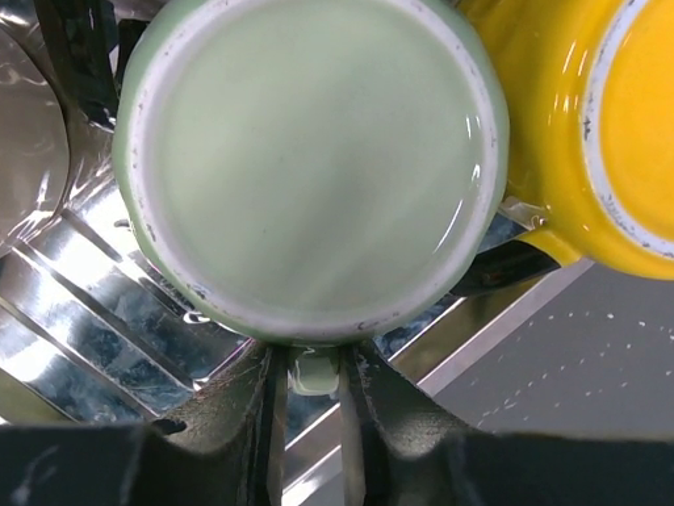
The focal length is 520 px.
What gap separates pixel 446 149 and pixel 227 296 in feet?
0.173

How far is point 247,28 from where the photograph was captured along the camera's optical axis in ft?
0.299

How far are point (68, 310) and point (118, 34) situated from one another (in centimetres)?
10.8

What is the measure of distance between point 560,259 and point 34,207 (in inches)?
6.13

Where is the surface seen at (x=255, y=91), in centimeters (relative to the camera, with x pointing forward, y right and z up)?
(9.5, -1.5, 3.0)

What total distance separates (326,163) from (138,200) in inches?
1.43

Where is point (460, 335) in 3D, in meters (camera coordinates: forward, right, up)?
(0.209, 0.050, -0.034)

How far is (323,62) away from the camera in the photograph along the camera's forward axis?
9.5cm

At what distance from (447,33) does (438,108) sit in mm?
13

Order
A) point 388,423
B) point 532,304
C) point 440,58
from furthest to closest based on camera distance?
point 532,304
point 440,58
point 388,423

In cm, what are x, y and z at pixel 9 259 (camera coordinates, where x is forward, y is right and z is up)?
(18.7, -12.1, -0.2)

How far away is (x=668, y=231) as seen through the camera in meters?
0.114

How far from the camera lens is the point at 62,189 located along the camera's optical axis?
0.176m

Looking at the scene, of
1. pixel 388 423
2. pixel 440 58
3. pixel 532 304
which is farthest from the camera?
pixel 532 304

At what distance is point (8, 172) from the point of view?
137 mm

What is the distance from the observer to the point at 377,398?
3.44 inches

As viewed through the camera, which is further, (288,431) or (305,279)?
(288,431)

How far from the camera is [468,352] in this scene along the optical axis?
209 mm

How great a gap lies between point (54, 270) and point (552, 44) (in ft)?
0.586

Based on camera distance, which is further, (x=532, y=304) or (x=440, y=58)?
(x=532, y=304)

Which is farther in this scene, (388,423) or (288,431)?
(288,431)

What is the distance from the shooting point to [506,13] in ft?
0.409

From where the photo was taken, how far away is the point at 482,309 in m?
0.207
